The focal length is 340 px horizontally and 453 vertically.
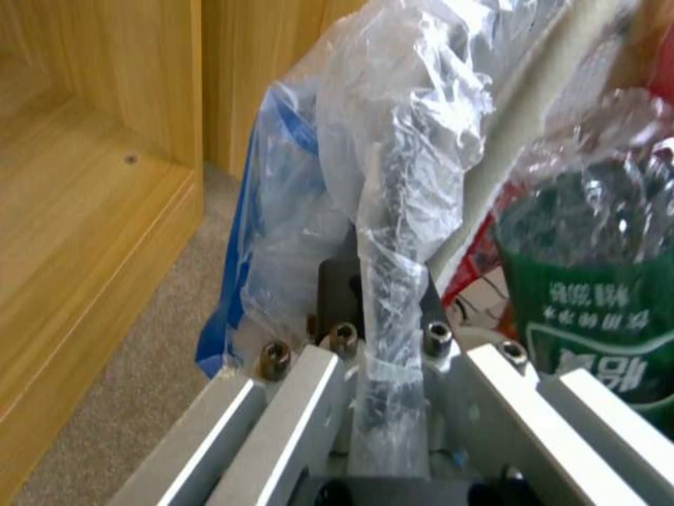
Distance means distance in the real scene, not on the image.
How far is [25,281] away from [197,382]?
0.192 meters

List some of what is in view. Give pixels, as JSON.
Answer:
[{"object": "green-labelled bottle", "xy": [597, 302]}]

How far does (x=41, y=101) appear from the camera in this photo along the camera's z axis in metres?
0.440

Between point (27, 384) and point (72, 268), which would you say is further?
point (72, 268)

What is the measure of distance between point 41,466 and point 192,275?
222 millimetres

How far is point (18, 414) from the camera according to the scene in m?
0.298

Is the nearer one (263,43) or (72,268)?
(72,268)

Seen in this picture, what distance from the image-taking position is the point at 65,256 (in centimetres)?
35.7

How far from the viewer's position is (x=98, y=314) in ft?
1.180

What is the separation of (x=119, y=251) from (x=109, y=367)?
11.0 cm

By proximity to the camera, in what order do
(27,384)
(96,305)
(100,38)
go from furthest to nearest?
(100,38) > (96,305) > (27,384)

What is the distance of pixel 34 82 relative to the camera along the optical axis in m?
0.452

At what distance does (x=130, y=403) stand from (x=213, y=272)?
165mm

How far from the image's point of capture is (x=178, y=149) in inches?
17.86

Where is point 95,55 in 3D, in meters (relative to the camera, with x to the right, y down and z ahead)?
(-0.301, -0.190, 0.421)

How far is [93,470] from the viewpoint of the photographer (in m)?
0.355

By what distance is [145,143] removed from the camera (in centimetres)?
45.5

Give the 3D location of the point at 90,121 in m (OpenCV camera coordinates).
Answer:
(-0.327, -0.136, 0.448)
